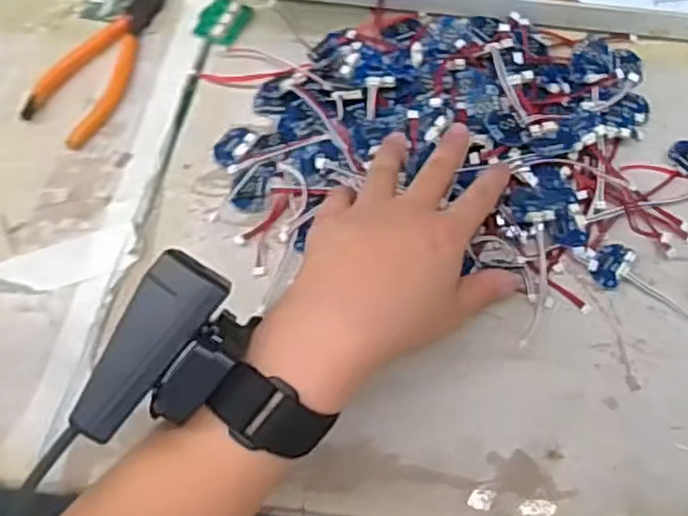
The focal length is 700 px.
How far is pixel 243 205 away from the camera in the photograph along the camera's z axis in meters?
0.458

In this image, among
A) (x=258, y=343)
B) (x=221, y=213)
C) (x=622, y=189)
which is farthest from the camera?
(x=221, y=213)

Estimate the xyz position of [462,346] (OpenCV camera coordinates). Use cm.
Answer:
(6.9, 5.0, 39.7)

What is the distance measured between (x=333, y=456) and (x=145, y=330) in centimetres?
14.0

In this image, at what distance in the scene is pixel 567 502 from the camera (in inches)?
13.90

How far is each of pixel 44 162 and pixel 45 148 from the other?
0.011m

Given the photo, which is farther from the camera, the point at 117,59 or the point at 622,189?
the point at 117,59

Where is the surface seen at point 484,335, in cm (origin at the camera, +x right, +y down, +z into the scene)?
(8.1, 4.4, 39.6)

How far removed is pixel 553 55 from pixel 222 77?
0.225 meters

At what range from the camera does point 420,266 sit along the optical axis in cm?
32.8

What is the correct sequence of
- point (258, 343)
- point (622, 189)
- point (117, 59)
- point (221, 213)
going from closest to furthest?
point (258, 343), point (622, 189), point (221, 213), point (117, 59)

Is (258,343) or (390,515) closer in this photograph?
(258,343)

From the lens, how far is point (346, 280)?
325mm

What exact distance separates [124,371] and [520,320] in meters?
0.202

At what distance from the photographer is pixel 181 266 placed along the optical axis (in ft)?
0.974

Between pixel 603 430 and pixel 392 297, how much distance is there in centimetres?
14.5

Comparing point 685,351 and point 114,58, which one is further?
point 114,58

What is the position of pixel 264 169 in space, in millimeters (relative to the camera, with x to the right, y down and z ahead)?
(-44, -56, 463)

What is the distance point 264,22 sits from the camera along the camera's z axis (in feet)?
1.681

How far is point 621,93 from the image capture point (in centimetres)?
41.0

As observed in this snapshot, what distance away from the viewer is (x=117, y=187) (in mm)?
485

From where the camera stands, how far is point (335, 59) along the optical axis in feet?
1.561

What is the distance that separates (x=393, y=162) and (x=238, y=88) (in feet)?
0.499
